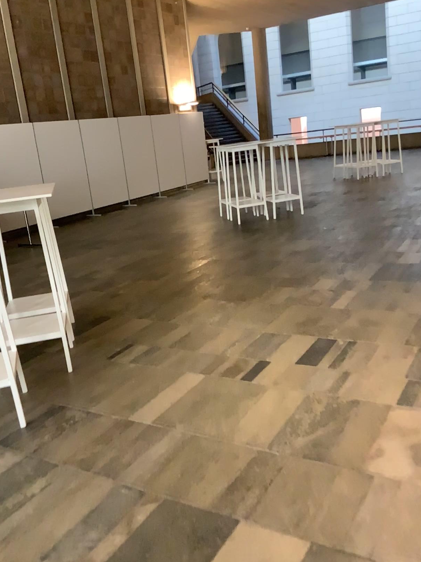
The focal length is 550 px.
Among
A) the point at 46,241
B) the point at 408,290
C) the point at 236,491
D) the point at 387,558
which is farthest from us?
the point at 408,290

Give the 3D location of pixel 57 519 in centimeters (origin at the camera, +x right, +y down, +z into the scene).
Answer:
(-62, 96, 222)

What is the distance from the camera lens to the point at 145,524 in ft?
7.05

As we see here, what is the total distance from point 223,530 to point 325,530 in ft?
1.22

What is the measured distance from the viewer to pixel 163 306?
477 centimetres

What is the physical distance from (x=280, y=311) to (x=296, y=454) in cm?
196

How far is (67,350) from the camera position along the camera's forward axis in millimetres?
3834

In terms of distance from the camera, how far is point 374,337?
3.66m

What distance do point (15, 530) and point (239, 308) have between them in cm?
266

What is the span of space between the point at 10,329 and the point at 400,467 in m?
2.36

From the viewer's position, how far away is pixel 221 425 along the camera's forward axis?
280 centimetres

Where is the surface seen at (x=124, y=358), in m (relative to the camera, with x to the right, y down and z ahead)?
(-0.59, 0.53, 3.78)

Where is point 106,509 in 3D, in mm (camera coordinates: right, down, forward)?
(-424, 929, 2256)

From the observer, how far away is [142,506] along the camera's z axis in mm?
2254

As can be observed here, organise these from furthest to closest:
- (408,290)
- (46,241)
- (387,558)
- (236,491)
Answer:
(408,290)
(46,241)
(236,491)
(387,558)

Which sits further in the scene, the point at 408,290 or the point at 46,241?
the point at 408,290

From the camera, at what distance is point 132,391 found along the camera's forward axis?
3.28 m

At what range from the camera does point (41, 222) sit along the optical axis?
3.67m

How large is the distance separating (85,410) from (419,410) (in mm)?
1764

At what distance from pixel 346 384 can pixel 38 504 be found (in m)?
1.70

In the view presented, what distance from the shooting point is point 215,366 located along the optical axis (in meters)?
3.52
